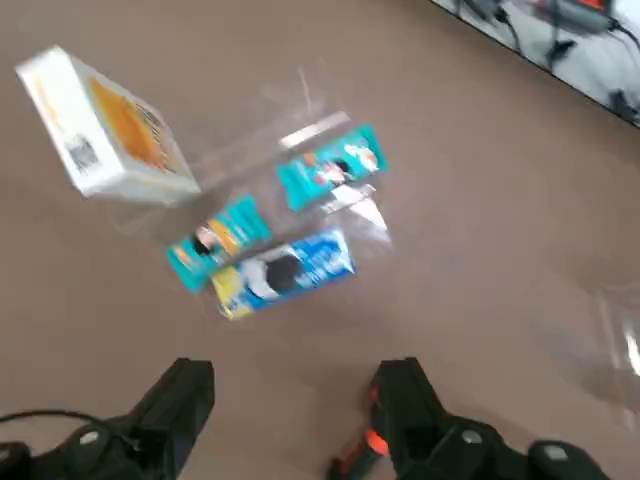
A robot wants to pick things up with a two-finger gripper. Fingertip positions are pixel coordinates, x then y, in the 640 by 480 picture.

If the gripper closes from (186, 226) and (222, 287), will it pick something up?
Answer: Yes

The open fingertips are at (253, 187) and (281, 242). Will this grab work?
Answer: No

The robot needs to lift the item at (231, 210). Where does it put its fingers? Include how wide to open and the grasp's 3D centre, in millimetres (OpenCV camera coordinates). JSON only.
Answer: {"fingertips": [[206, 216], [239, 263]], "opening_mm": 72, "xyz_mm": [-125, -5, 482]}

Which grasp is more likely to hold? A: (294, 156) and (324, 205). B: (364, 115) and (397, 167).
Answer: A

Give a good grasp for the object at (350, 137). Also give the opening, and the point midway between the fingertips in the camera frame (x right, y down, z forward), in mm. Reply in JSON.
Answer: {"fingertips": [[318, 144], [342, 197]], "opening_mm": 72, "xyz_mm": [9, -90, 475]}

